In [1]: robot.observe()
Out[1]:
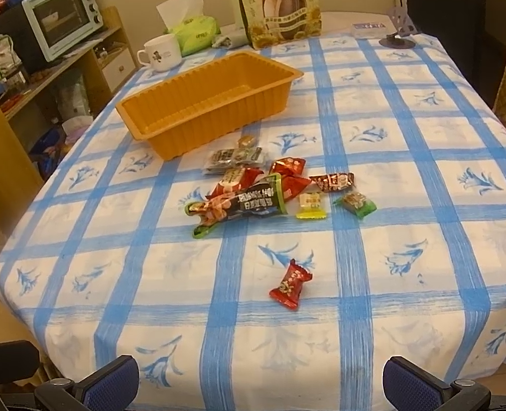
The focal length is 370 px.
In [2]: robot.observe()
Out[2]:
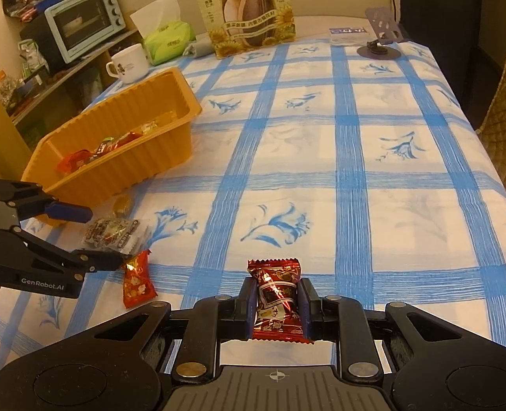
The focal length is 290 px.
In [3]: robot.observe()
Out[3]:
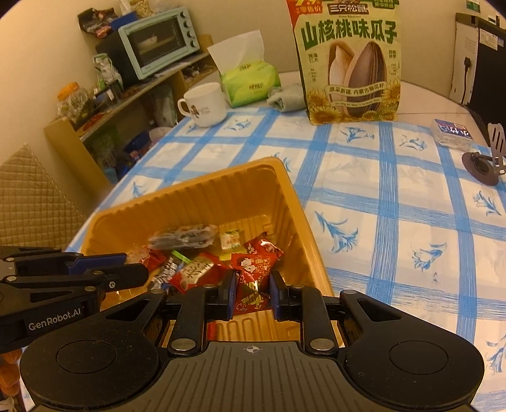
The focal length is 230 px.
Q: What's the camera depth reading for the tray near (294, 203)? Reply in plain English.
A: That's 219 mm.
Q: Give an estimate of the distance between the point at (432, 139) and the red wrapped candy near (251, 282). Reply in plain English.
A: The distance is about 428 mm.
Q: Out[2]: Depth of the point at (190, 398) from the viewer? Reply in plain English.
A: Its depth is about 47 mm.
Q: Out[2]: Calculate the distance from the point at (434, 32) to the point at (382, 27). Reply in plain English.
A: Around 516 mm.
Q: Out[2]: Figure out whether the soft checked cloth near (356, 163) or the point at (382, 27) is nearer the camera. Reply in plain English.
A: Looks like the soft checked cloth near (356, 163).
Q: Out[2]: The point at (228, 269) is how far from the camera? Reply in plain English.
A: Looks like 232 mm.
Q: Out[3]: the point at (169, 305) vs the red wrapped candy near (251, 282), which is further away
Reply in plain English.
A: Farther: the red wrapped candy near (251, 282)
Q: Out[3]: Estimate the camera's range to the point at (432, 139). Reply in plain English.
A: I'd estimate 327 mm.
